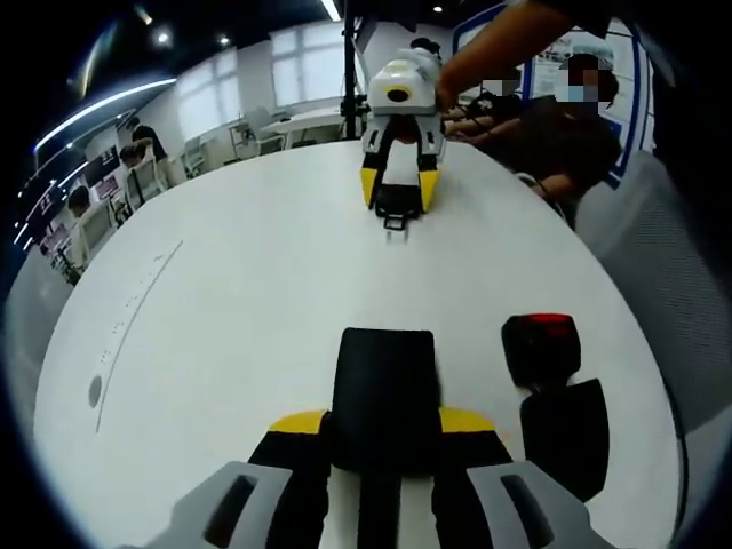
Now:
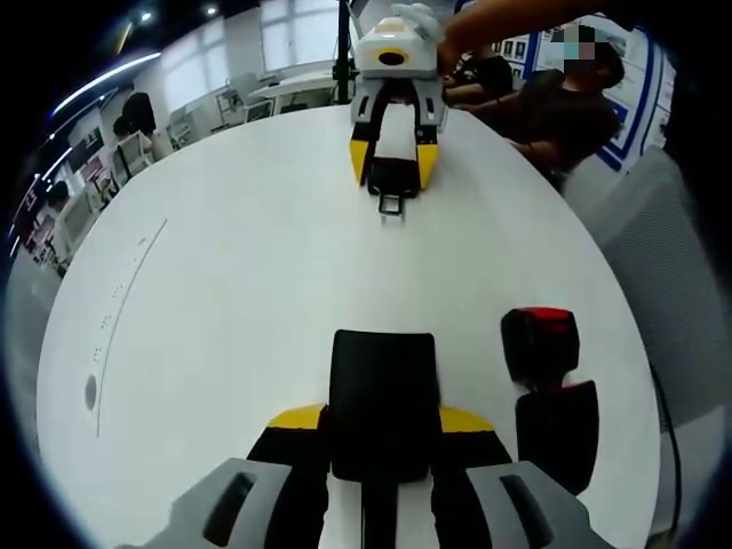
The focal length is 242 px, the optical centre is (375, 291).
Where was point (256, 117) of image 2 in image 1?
[268, 151]
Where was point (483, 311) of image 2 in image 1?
[483, 316]
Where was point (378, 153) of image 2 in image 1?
[385, 181]
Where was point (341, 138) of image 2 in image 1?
[350, 170]
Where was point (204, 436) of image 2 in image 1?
[203, 434]
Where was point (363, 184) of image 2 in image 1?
[371, 207]
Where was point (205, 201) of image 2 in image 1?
[220, 224]
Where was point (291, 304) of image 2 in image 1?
[298, 314]
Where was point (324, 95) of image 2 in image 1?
[332, 132]
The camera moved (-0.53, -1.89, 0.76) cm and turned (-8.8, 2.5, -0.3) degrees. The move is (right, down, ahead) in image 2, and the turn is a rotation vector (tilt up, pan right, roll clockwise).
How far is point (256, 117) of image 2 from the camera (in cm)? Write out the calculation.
In image 1: (268, 151)
Lens distortion: too large to triangulate
Depth by eye ≈ 156.9 cm
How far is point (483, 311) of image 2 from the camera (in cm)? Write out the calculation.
In image 1: (483, 316)
Lens distortion: too large to triangulate
Depth by eye ≈ 15.5 cm
